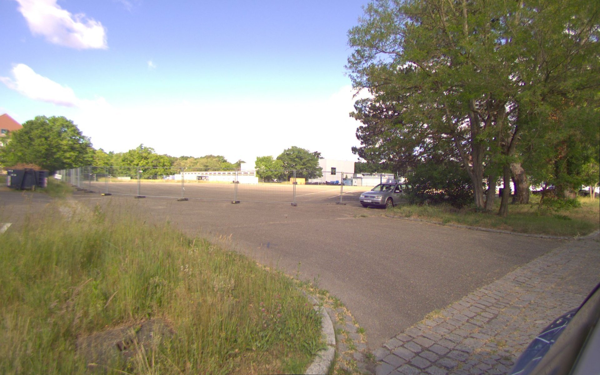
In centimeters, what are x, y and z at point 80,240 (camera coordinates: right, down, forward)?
(-296, 74, 426)

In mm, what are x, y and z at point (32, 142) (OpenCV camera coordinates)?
(-50700, -7638, 59692)

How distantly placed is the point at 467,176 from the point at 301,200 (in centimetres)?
1116

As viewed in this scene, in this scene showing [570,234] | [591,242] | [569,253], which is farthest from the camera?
[570,234]

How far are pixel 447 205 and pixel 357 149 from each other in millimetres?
8763

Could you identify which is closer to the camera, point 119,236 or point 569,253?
point 119,236

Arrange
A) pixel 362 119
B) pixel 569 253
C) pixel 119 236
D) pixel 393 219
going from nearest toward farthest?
pixel 119 236
pixel 569 253
pixel 393 219
pixel 362 119

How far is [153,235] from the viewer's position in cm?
598

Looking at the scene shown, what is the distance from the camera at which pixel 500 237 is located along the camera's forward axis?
8.90 m

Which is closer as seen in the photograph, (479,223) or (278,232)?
(278,232)

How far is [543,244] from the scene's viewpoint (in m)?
8.28

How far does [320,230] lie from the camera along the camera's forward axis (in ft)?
29.9

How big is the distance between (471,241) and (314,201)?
13.6 metres

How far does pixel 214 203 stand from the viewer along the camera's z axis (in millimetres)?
17294

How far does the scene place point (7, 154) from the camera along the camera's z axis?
70212mm

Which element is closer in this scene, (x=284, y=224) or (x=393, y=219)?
(x=284, y=224)

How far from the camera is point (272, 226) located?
9.67 metres

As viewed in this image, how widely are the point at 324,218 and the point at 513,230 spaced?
632cm

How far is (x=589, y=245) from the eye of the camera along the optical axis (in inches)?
331

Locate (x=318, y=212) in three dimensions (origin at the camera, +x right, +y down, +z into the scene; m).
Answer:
(1.04, 1.27, 14.39)

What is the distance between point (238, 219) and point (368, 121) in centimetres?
1392

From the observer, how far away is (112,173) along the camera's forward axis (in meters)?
21.5

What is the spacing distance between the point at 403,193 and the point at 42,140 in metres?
70.7
